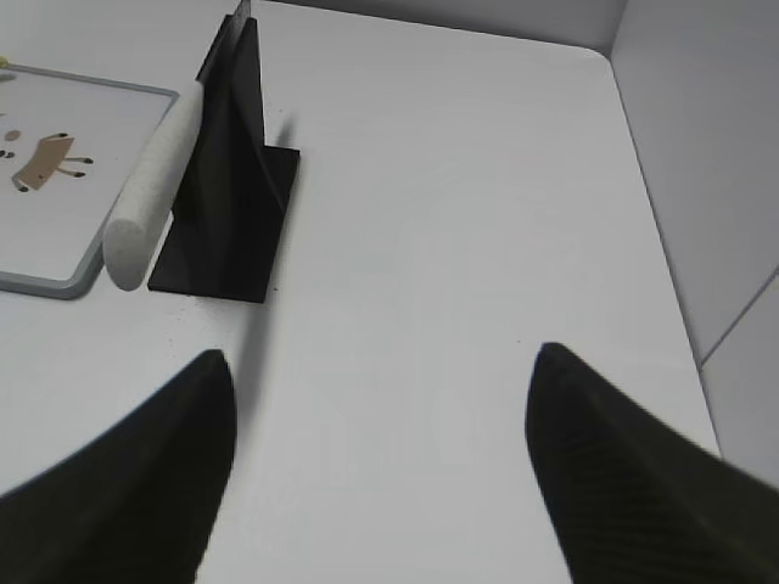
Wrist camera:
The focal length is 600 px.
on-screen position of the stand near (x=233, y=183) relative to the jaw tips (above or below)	above
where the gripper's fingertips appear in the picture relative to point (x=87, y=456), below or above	above
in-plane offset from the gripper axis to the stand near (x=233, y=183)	9.7 cm left and 4.1 cm down
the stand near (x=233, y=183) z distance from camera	40.2 cm
